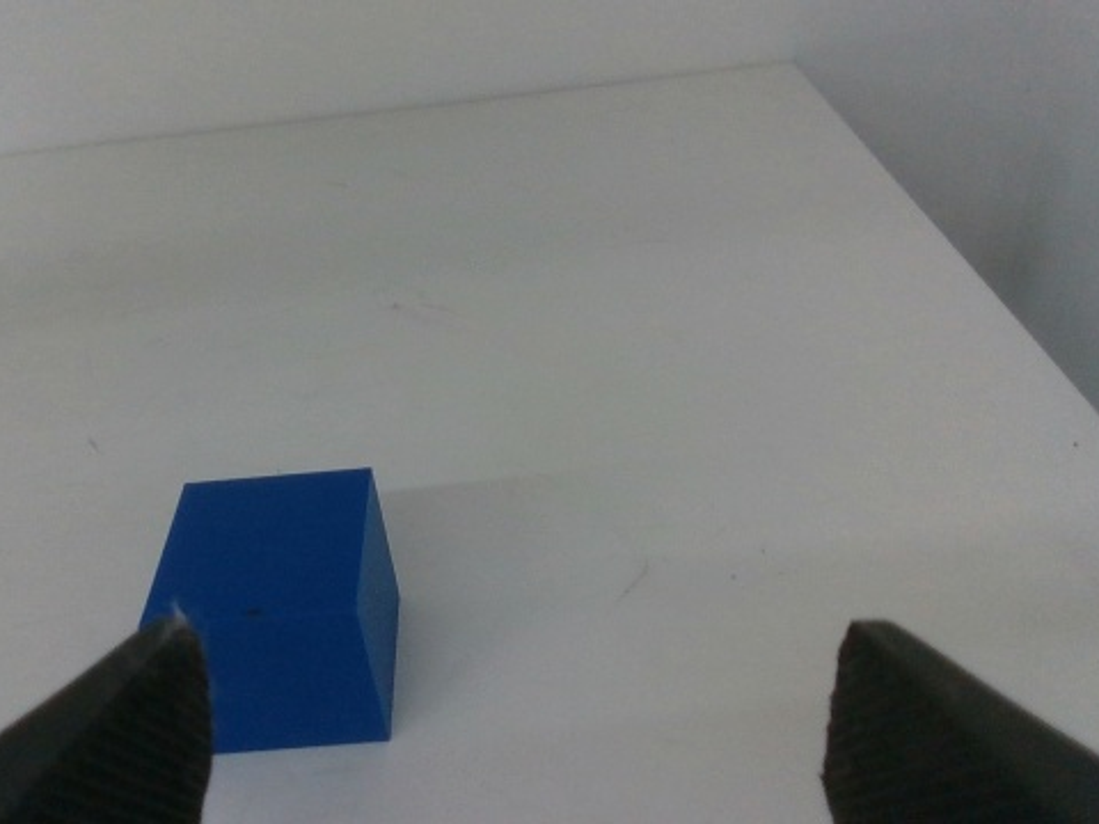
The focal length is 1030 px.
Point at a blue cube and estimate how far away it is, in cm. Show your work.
Location: (275, 573)
Endpoints: (260, 479), (281, 746)
Size in the image = √((281 − 260)² + (746 − 479)²) = 268 px
Actual size ≈ 6.9 cm
Depth = focal length × actual size / size in the image = 1030 × 6.9 / 268 = 26.5 cm
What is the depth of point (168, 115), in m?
0.611
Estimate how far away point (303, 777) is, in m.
0.267
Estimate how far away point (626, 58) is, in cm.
60.2
